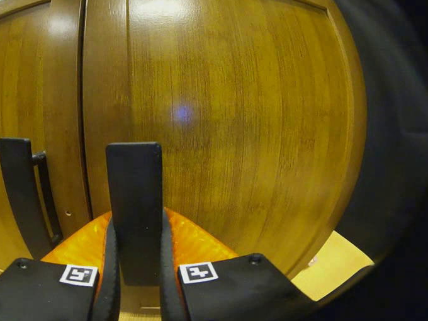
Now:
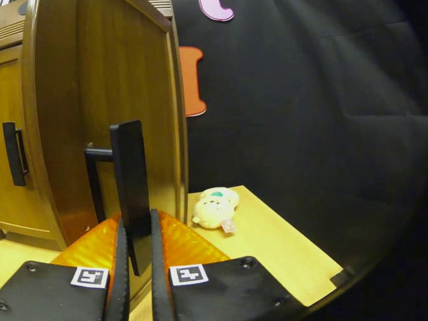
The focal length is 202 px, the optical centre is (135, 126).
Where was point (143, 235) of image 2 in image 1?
on the gripper
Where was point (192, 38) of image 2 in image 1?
hidden
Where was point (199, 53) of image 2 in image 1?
hidden
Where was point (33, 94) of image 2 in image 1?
moved
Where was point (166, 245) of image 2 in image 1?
on the gripper
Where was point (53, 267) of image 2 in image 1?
on the gripper
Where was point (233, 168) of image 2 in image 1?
hidden
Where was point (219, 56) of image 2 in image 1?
hidden
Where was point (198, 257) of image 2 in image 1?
on the gripper
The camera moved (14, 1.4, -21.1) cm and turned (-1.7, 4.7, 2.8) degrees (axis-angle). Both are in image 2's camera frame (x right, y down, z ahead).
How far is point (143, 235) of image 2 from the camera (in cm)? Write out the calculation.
In image 1: it moves with the camera, so can't triangulate
Depth by eye ~ 11.6 cm
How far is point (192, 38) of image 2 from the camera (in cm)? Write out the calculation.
In image 1: hidden, so can't triangulate
Depth by eye ~ 75.0 cm
